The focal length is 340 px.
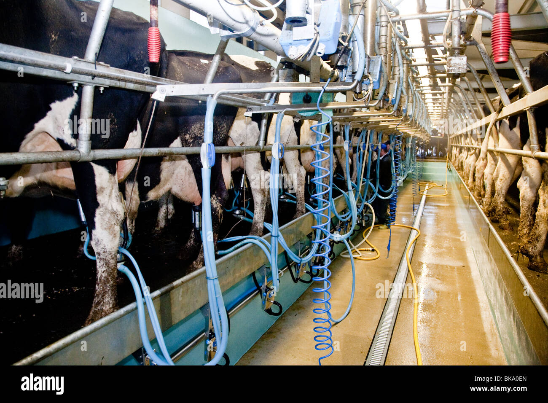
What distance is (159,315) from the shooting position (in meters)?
1.55

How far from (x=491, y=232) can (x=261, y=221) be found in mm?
2663

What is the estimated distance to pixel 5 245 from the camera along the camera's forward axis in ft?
8.37

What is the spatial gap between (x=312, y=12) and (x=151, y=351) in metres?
1.52

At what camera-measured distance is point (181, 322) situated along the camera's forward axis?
1838 mm

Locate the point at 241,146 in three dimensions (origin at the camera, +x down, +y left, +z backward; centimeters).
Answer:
(-40, 24, -243)

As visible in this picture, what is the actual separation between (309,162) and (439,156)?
18376 millimetres

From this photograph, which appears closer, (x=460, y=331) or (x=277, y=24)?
(x=277, y=24)

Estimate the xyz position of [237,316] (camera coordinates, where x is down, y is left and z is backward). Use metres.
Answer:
(0.78, 0.25, -2.29)

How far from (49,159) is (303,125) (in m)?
3.70

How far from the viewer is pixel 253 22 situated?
4.65ft

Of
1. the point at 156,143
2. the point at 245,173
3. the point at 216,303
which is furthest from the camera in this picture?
the point at 245,173

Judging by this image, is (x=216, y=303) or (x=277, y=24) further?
(x=277, y=24)

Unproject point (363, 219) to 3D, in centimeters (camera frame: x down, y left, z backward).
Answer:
(30, -146, -550)

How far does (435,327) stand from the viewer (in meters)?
2.86

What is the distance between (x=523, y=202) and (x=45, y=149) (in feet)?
13.6

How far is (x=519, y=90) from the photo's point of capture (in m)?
4.67

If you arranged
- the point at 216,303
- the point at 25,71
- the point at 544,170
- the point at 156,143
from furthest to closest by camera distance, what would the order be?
the point at 544,170, the point at 156,143, the point at 216,303, the point at 25,71

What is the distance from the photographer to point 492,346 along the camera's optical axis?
8.48 ft

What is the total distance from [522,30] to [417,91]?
2.25 meters

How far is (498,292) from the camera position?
299 cm

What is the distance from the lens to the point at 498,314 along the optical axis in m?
2.93
